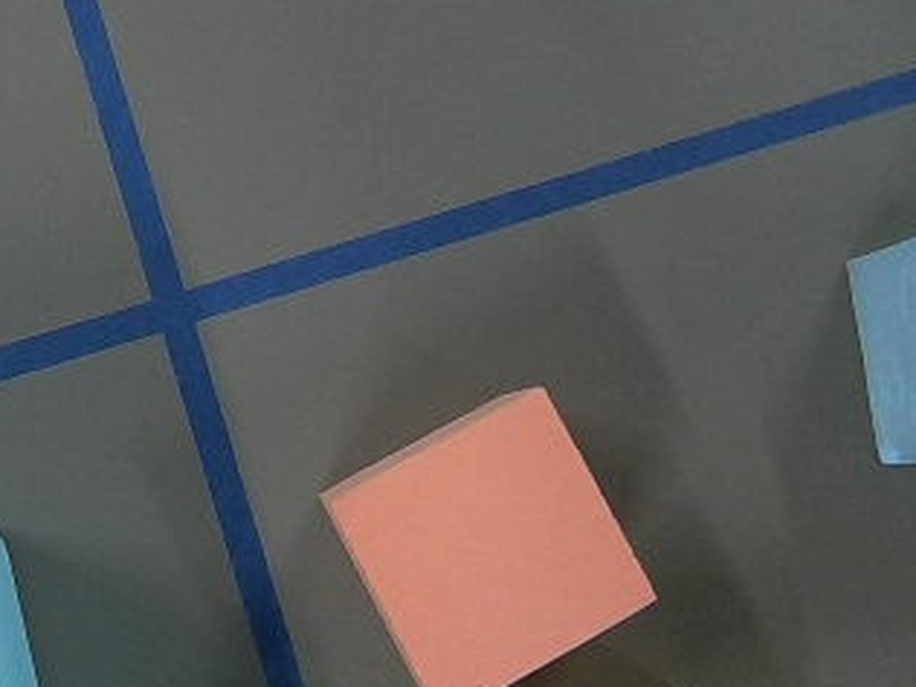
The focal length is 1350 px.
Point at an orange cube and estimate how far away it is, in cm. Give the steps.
Location: (494, 555)
Edges: (429, 438), (546, 658)
Size in the image = sqrt((546 - 429)^2 + (658 - 438)^2) = 249 px
Actual size: about 6.1 cm
Depth = focal length * actual size / size in the image = 1350 * 6.1 / 249 = 33.1 cm
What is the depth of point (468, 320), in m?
0.401
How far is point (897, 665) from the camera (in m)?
0.393
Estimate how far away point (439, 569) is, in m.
0.334
